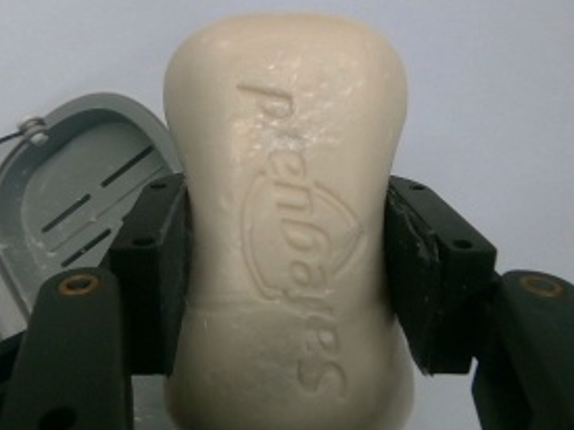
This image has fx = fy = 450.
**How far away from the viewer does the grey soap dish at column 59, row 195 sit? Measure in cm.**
around 17.1 cm

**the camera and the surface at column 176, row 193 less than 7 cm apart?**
no

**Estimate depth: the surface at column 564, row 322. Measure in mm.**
around 67 mm

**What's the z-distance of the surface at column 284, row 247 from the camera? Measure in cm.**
around 8.6 cm

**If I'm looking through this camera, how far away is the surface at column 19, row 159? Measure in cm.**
around 16.2 cm

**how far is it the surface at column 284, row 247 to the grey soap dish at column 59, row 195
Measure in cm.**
around 12.3 cm

